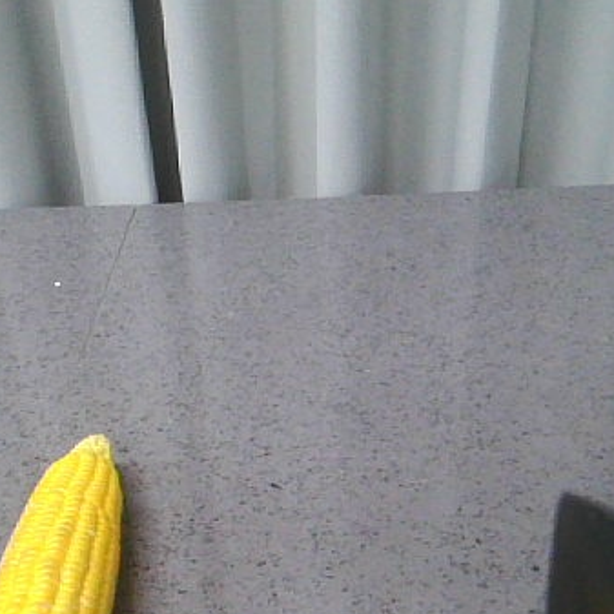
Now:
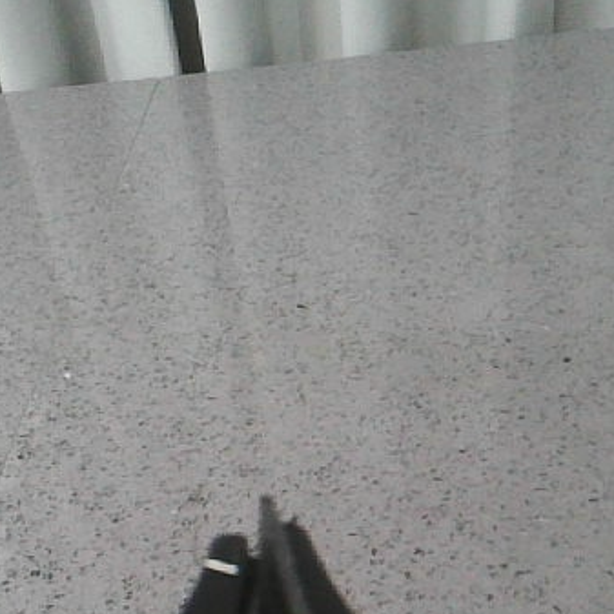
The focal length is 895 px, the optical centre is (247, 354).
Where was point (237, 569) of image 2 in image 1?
on the gripper
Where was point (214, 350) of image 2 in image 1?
[186, 533]
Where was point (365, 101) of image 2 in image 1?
[337, 248]
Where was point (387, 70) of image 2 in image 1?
[359, 215]
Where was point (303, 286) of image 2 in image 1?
[276, 462]
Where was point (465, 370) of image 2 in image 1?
[436, 574]
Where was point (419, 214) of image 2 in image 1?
[391, 384]
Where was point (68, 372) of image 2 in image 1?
hidden
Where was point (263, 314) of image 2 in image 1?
[236, 492]
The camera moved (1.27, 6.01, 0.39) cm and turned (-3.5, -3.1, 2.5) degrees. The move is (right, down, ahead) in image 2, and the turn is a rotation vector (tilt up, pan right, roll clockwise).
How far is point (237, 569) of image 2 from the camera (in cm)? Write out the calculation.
Same point in image 1: it moves with the camera, so can't triangulate
Depth by eye ≈ 10.0 cm
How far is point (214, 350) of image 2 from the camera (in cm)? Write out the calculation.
Same point in image 1: (186, 533)
Lens distortion: small
Corrected for the turn = (186, 533) rotated by (3.5, 3.1, -2.5) degrees = (241, 478)
Parallax in y = 478 - 350 = 128 px
Pixels from centre = 478 - 354 = 124 px
Depth = (focal length × move down - pixels from centre × move ahead) / parallax = (895 × 6.01 - 124 × 0.39) / 128 = (5378.95 - 48.36) / 128 = 5330.59 / 128 = 41.6 cm
